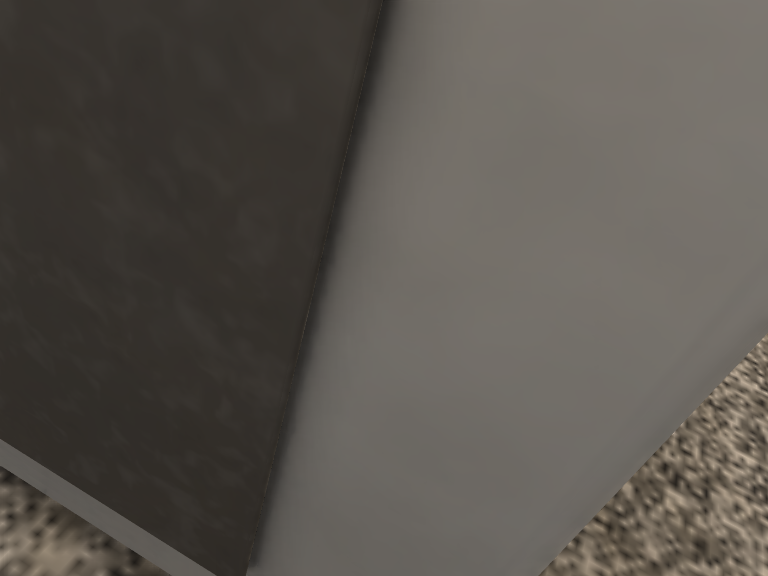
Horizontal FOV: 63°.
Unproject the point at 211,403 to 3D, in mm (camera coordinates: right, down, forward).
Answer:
(-117, 78, 426)

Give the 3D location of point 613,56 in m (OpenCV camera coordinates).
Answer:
(0.084, -0.085, 0.232)

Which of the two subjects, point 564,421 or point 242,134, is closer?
point 242,134

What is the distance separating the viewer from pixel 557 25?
0.768 ft

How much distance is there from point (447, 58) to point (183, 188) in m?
0.153

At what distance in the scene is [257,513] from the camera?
19.15 inches

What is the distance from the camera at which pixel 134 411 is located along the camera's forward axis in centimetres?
47.7

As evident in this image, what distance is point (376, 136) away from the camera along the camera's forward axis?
291 mm

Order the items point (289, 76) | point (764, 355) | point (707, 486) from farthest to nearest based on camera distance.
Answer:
point (764, 355) → point (707, 486) → point (289, 76)

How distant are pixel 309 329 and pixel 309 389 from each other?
5.2 cm

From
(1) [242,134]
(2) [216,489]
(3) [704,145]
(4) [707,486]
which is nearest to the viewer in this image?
(3) [704,145]

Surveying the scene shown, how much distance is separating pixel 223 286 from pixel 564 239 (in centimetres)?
18.8

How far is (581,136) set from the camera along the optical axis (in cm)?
25.2

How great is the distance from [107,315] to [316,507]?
213mm

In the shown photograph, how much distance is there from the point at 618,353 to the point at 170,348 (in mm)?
275

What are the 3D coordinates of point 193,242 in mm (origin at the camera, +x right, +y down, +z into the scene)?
(-105, -25, 346)

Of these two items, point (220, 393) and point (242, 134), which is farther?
point (220, 393)

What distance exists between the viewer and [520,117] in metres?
0.258

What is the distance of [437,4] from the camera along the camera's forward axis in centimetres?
24.8

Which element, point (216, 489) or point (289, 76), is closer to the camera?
point (289, 76)

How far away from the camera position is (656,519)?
960 millimetres

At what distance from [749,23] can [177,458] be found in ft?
1.488

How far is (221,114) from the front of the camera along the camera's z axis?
0.953 feet
